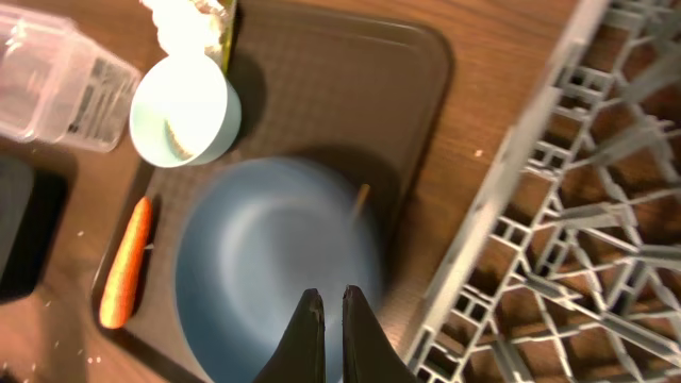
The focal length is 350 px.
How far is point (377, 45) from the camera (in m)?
0.340
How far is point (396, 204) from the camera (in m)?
0.310
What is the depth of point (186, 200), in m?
0.383
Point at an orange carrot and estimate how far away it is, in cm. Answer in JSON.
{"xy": [123, 275], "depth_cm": 36.8}
